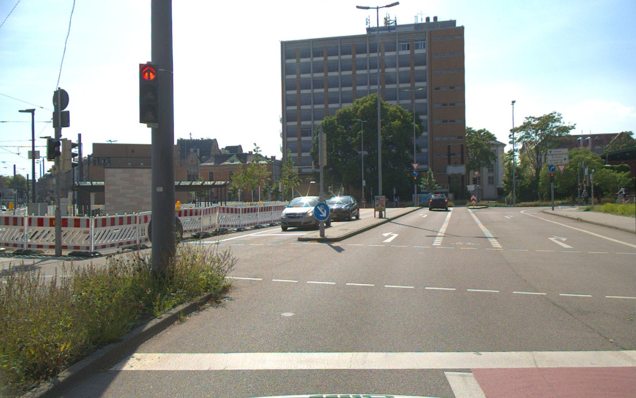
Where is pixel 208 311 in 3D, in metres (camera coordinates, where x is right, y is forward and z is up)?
(-1.51, 7.05, -1.46)

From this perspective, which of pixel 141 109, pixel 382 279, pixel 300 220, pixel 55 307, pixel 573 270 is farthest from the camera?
pixel 300 220

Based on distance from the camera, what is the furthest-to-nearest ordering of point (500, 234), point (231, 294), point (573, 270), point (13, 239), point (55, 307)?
point (500, 234) → point (13, 239) → point (573, 270) → point (231, 294) → point (55, 307)

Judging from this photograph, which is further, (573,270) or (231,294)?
(573,270)

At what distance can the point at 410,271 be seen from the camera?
10.8 meters

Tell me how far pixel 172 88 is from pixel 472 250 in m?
9.95

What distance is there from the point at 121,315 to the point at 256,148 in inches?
1613

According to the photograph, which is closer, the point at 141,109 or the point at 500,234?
the point at 141,109

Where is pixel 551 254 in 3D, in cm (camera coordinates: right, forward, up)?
(596, 1397, -147)

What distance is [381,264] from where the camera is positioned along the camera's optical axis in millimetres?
12002

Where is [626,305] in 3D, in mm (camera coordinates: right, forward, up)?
(4315, 7612, -1493)

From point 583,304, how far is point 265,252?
8.58m

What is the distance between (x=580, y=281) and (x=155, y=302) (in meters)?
7.39

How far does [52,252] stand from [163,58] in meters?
12.1

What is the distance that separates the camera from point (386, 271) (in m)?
10.8

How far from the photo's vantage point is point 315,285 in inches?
362

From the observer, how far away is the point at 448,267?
1154 cm

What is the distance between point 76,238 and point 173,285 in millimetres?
17822

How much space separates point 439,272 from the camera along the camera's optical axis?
35.3 ft

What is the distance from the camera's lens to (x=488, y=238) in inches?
733

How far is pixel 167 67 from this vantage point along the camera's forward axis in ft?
25.8

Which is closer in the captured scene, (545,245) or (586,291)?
(586,291)

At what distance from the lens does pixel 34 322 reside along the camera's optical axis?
4.43 metres
